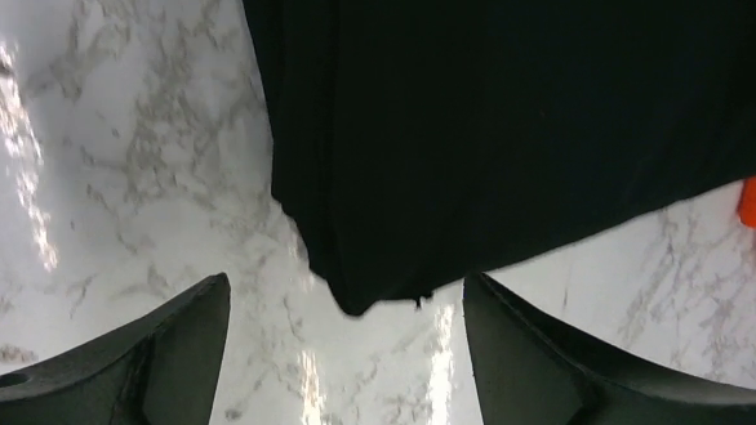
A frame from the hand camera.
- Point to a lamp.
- I can't answer that: there isn't a lamp in the photo.
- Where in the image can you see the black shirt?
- (x=485, y=80)
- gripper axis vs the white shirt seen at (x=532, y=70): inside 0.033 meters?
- I can't answer that: there isn't a white shirt in the photo.
